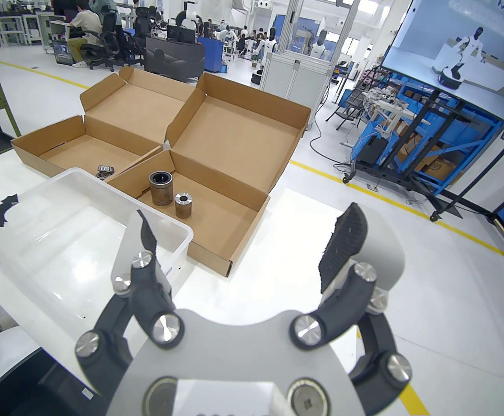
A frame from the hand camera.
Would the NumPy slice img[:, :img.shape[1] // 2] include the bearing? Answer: Yes.
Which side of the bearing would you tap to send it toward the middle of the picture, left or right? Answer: Left.
